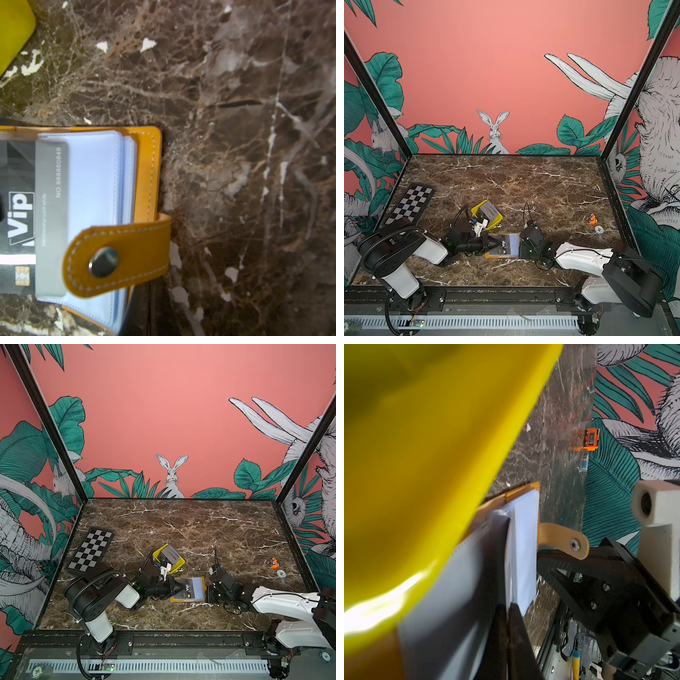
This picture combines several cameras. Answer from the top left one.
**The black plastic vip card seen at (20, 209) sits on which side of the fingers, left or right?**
Easy: left.

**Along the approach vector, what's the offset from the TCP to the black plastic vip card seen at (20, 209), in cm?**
Roughly 2.7 cm ahead of the tips.

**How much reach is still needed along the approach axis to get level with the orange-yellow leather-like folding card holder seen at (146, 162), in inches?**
About 0.9 in.

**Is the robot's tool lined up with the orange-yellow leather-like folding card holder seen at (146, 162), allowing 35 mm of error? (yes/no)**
No.

